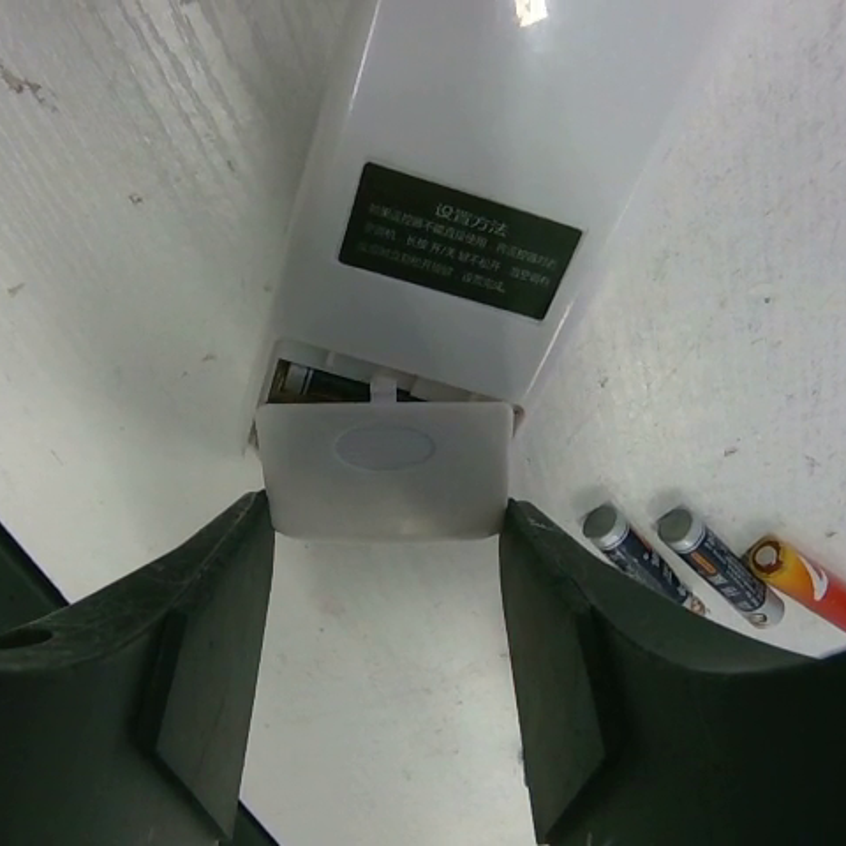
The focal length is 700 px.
(1) Give the distance from the end effector fingertips to the small dark label seen at (432, 237). Report lengths in centimetres.
Solution: roughly 6.2 cm
